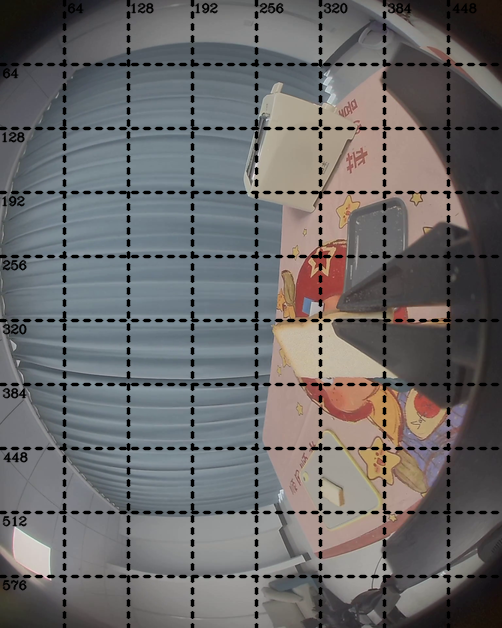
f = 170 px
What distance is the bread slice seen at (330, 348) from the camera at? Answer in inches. 3.8
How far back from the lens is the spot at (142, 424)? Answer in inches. 41.3
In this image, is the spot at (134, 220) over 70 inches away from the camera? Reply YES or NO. NO
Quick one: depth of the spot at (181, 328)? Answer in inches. 40.6
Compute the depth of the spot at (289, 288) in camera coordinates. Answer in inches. 19.5
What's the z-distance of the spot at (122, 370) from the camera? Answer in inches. 36.2
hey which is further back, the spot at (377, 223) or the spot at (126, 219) spot at (126, 219)
